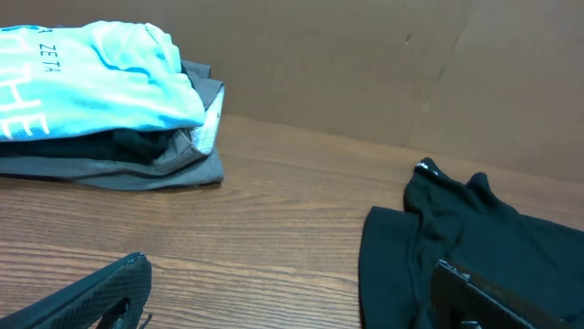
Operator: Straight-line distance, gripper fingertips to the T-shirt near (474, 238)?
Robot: approximately 16.9 inches
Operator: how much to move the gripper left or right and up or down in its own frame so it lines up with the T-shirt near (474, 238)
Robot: right: 10.4 inches, down: 8.3 inches
